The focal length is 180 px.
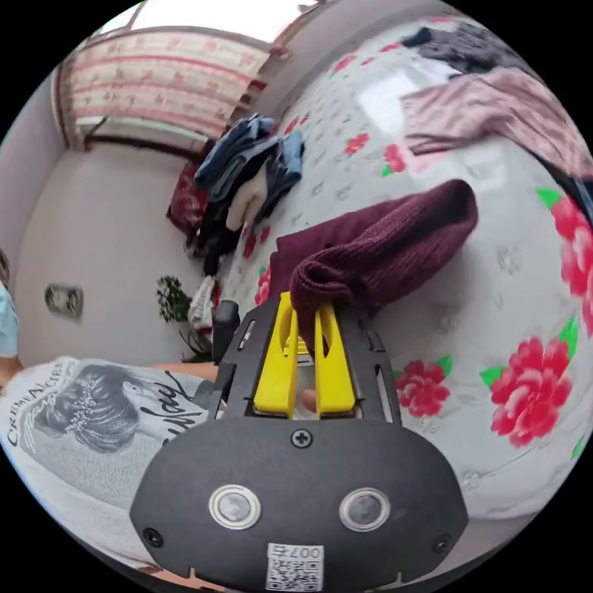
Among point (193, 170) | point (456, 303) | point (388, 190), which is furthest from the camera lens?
point (193, 170)

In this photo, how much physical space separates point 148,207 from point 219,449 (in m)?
2.410

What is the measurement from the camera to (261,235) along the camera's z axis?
73.2 cm

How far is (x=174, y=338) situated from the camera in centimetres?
169.7

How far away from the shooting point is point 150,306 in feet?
5.325

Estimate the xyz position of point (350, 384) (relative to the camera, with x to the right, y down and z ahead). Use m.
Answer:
(0.021, 0.034, 0.065)

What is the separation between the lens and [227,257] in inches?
46.42

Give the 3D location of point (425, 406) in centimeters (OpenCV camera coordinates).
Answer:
(16.7, 14.1, 17.6)

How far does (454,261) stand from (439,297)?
0.052 metres

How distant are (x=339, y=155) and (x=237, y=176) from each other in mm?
361

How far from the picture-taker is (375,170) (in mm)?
307

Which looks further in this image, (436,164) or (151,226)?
(151,226)

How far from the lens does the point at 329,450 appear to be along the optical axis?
0.041 m

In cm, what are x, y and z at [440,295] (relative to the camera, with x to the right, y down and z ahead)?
(18.6, -0.1, 19.5)

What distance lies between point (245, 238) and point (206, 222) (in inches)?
9.73

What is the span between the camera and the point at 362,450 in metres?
0.040

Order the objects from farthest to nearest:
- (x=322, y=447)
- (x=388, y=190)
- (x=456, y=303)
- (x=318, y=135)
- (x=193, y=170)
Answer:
(x=193, y=170) > (x=318, y=135) > (x=388, y=190) > (x=456, y=303) > (x=322, y=447)

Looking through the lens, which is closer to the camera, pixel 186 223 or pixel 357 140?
pixel 357 140

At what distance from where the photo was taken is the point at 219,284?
119.8 centimetres

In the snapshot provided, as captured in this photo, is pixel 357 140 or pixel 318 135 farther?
pixel 318 135

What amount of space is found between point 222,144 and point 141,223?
5.921ft

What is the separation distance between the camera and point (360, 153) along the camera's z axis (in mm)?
345

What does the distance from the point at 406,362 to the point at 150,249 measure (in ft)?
7.510
